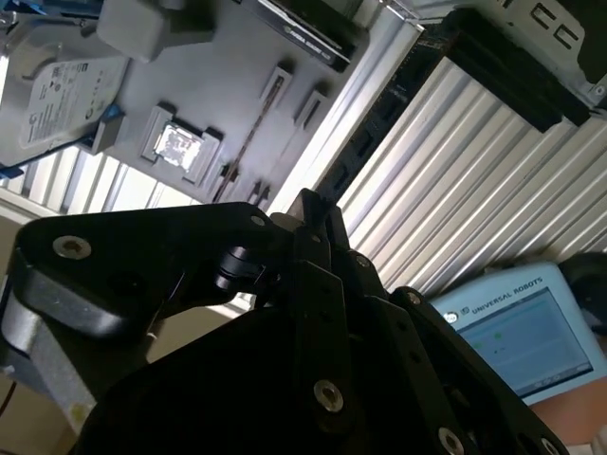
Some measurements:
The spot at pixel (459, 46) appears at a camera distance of 0.193 metres.
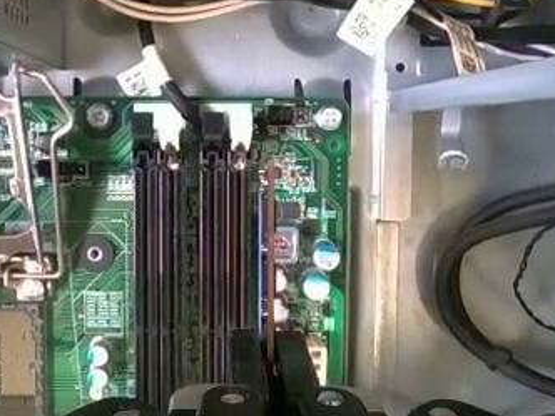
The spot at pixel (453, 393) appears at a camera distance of 0.240 metres.
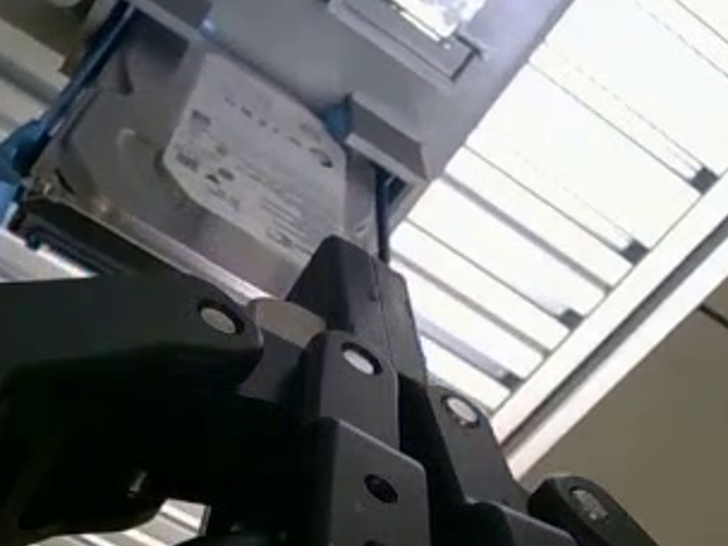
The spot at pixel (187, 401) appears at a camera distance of 0.104 metres.
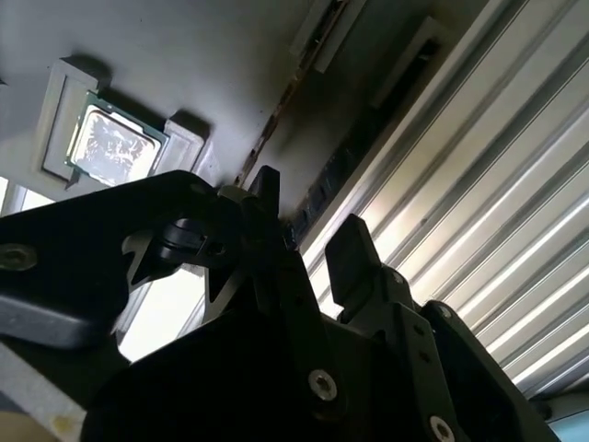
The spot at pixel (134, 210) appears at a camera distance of 0.088 metres.
